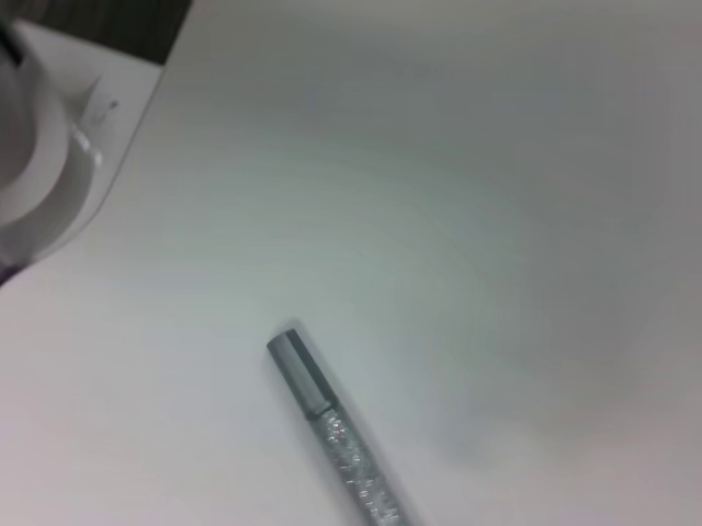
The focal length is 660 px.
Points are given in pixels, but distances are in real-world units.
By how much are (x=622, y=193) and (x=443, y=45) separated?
101 millimetres

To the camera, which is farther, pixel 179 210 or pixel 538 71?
pixel 538 71

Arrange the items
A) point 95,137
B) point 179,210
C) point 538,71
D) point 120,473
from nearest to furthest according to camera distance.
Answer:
1. point 120,473
2. point 179,210
3. point 538,71
4. point 95,137

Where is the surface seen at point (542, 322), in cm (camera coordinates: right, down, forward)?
(7.4, 2.3, 26.8)

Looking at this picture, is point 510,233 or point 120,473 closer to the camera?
point 120,473

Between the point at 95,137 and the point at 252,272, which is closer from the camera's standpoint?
the point at 252,272

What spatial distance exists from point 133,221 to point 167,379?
0.207 feet

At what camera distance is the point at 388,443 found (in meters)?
0.251

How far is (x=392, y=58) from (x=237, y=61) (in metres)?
0.067

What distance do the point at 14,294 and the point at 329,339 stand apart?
11.8 centimetres

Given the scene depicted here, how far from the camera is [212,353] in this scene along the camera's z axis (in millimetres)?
251

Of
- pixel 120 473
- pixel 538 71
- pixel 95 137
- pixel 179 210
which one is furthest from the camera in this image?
pixel 95 137

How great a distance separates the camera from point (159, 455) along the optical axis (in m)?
0.240

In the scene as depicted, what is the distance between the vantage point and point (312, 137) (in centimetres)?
27.8

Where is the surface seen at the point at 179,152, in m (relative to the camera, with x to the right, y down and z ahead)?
(-0.072, -0.045, 0.270)

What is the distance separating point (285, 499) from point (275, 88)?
165 mm

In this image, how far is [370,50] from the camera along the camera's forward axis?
11.48 inches

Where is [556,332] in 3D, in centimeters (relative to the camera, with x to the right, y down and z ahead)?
(8.0, 2.7, 26.8)

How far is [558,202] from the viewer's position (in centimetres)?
28.3

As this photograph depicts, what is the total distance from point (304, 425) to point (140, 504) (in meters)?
0.063

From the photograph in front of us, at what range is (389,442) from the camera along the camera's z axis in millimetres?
251

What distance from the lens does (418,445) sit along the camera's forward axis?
0.826 feet

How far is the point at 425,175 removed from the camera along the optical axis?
0.279 metres
